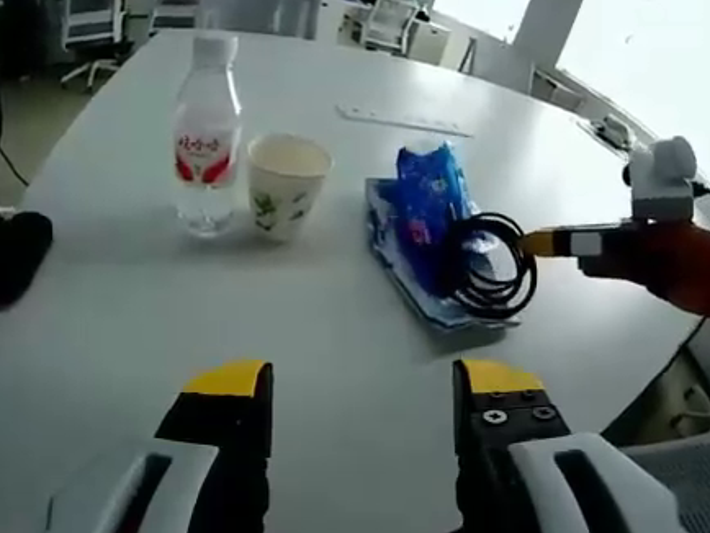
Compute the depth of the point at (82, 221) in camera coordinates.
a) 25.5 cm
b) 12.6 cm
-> a
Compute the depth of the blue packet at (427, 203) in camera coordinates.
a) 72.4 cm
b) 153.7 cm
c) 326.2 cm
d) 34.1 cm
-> d
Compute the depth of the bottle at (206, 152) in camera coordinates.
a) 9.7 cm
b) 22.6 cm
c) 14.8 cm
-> b
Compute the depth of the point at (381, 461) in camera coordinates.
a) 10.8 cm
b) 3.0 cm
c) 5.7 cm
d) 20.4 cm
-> d
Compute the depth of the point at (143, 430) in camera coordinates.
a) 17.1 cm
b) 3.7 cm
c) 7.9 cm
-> a
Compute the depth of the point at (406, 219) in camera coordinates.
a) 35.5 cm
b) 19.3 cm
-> a
